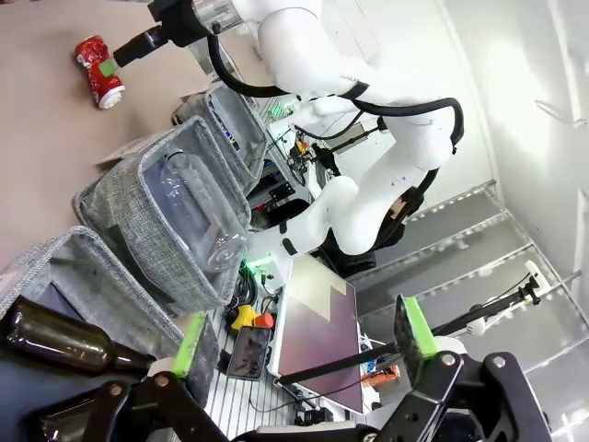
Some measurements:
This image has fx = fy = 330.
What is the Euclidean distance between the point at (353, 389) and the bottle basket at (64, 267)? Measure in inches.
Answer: roughly 36.4 inches
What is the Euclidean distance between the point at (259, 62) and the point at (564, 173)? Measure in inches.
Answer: roughly 94.5 inches
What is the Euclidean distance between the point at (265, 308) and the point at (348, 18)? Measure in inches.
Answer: roughly 111.1 inches
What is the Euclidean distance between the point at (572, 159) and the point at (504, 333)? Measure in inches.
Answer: roughly 58.0 inches
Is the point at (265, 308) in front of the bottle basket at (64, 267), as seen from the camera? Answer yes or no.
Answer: no
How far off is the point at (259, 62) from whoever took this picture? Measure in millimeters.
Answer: roughly 2201 millimeters
